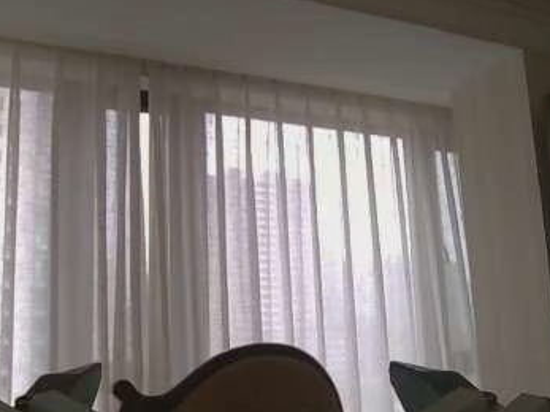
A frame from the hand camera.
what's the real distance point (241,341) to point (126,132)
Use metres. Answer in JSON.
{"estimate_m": 1.05}

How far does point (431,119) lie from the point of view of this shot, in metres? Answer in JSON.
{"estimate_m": 3.61}

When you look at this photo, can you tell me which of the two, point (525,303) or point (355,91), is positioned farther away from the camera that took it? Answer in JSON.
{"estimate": "point (355,91)"}

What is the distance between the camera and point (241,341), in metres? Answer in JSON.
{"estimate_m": 2.74}

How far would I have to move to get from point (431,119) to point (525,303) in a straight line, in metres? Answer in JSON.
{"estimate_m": 1.37}

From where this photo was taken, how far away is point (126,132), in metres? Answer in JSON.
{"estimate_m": 2.72}

